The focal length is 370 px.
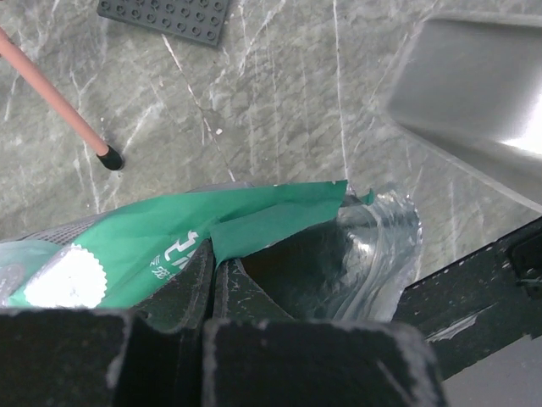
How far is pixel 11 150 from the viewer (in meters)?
0.366

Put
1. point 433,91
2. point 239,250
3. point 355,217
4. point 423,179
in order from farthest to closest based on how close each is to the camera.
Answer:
point 423,179 > point 433,91 > point 355,217 > point 239,250

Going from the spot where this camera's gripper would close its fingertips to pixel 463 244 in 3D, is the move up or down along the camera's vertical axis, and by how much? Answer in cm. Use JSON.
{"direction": "down", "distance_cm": 3.0}

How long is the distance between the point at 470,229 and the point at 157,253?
414 mm

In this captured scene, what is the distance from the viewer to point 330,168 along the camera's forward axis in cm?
42.5

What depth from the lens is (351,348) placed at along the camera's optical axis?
0.033 metres

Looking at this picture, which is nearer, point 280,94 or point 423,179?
point 280,94

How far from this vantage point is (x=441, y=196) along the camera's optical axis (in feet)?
1.467

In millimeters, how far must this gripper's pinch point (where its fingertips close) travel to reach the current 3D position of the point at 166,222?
27

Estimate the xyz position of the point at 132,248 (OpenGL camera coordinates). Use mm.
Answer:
(-60, -19, -152)

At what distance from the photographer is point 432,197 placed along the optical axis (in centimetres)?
44.5

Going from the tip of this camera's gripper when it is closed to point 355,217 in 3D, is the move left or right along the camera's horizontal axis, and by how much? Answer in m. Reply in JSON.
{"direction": "right", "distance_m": 0.058}

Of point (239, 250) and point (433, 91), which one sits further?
point (433, 91)

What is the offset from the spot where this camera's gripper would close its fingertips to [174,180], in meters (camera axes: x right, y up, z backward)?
(-0.087, 0.044, -0.247)

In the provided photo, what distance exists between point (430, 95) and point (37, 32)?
1.298ft

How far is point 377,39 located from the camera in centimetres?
43.2

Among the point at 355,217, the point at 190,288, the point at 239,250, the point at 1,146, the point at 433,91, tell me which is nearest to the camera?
the point at 190,288

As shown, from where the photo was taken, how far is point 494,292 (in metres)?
0.456

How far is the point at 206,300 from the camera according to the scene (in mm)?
87

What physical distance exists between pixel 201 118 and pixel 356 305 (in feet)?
0.977

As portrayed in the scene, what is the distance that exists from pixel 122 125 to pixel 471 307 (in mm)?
454

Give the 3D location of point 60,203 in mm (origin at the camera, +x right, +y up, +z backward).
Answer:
(-229, 0, -375)

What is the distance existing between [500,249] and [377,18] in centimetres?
30.7

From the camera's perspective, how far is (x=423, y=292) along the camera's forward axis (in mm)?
444

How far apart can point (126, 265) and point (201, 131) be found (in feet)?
0.888

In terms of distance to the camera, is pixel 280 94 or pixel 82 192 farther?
pixel 280 94

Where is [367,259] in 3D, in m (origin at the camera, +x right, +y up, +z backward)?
(0.041, -0.025, -0.164)
